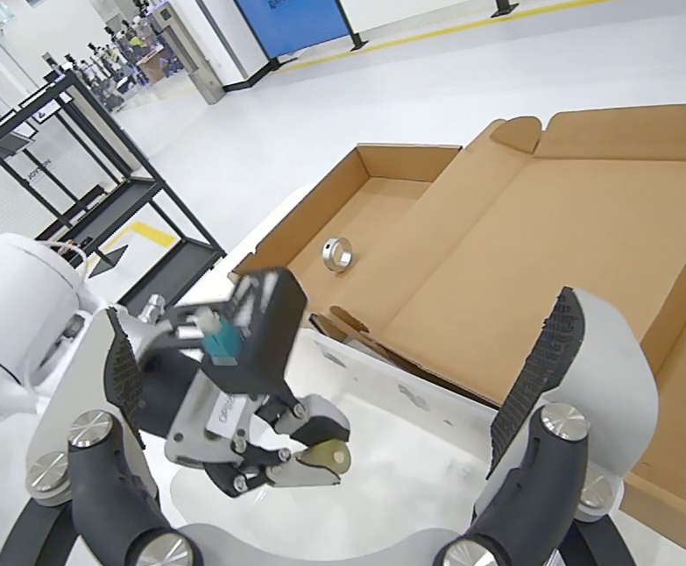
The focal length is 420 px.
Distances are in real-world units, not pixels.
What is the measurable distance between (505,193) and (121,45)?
17.069ft

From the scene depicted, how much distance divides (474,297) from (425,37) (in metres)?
3.309

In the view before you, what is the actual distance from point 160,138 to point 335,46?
6.444ft

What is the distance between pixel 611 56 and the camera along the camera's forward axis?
1.882m

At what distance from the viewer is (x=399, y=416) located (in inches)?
16.77

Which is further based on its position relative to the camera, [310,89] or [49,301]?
[310,89]

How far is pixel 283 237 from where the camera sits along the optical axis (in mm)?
676

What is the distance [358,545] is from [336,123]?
9.074 feet

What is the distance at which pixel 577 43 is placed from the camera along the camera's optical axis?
209.1 centimetres

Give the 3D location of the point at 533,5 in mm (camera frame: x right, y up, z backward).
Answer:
(1196, 1757, -2630)

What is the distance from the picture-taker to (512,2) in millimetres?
2782

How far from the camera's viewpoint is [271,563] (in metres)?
0.061

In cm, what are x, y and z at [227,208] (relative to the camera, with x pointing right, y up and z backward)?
(-77.3, 46.1, -269.6)

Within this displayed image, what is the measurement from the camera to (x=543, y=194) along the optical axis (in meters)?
0.471

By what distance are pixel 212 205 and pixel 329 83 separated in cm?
145.0

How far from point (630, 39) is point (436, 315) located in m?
2.248

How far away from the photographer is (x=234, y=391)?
21.4 cm

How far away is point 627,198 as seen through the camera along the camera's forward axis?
1.327ft

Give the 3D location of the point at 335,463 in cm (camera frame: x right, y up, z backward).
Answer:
(-0.9, -12.7, -29.5)

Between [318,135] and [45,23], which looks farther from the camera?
[45,23]

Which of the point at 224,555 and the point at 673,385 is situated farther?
the point at 673,385

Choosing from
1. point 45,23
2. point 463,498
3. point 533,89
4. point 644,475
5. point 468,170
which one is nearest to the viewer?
point 644,475

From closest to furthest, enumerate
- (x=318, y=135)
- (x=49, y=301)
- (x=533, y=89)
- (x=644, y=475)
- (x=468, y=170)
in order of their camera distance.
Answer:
(x=49, y=301) → (x=644, y=475) → (x=468, y=170) → (x=533, y=89) → (x=318, y=135)
